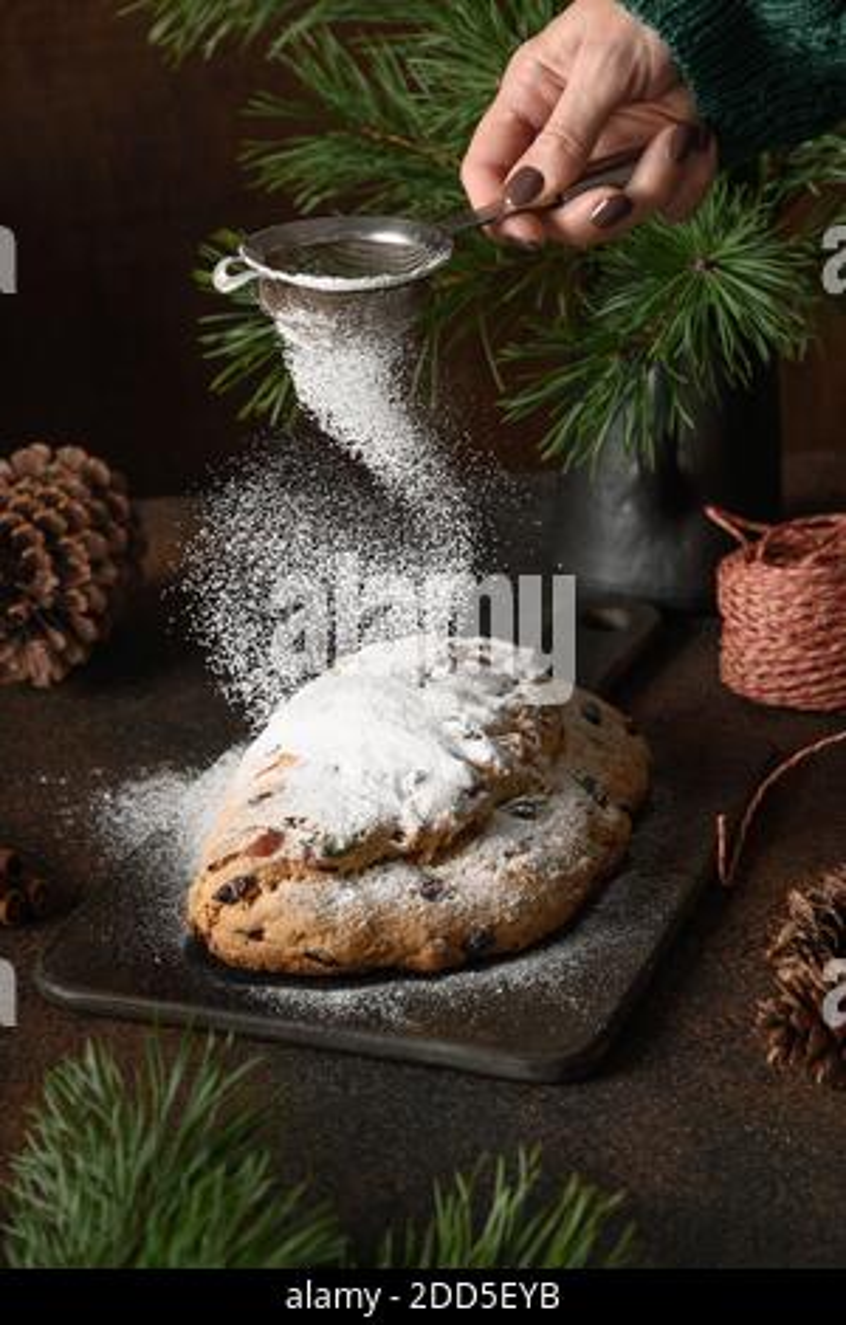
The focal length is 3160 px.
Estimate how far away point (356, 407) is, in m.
1.55
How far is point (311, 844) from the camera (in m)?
1.34
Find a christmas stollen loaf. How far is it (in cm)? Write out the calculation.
Pixel: (415, 813)
Opposite edges: (190, 903), (635, 734)
Size in the image = √((635 − 190)² + (903 − 734)²) = 476 px
Actual size ≈ 20.5 cm
Depth = focal length × actual size / size in the image = 3160 × 20.5 / 476 = 136.1 cm
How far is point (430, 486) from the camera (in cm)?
167.6
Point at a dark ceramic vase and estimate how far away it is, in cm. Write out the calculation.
Pixel: (669, 503)
Opposite edges: (571, 573), (776, 421)
Size in the image = √((776 − 571)² + (573 − 421)²) = 255 px
Actual size ≈ 13.3 cm
Depth = focal length × actual size / size in the image = 3160 × 13.3 / 255 = 164.8 cm
